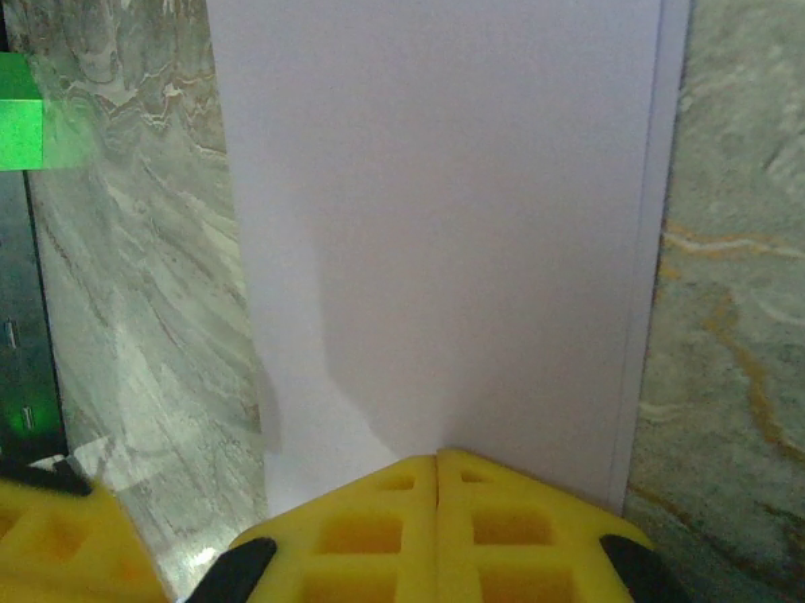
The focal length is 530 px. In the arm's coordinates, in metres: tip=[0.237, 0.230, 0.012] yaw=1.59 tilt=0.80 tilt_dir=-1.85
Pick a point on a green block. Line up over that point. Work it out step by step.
Green block: at (16, 132)
Where the gripper would land: (447, 474)
Error right in the picture: about -0.271 m
Error up in the picture: about 0.073 m
Picture right, in the arm's axes = (cos(yaw), sin(yaw)) = (cos(1.59), sin(1.59)) = (-0.019, 1.000)
Picture up, in the arm's axes = (-sin(yaw), cos(yaw)) = (-1.000, -0.019)
Move = error right * picture right + error up * picture up = -0.271 * (-0.019, 1.000) + 0.073 * (-1.000, -0.019) = (-0.068, -0.272) m
Goal = tip + move = (0.237, 0.230) + (-0.068, -0.272) = (0.169, -0.042) m
Distance to move = sqrt((-0.068)^2 + (-0.272)^2) = 0.280 m
Lined up before moving (within 0.02 m)? 0.280 >= 0.02, so no
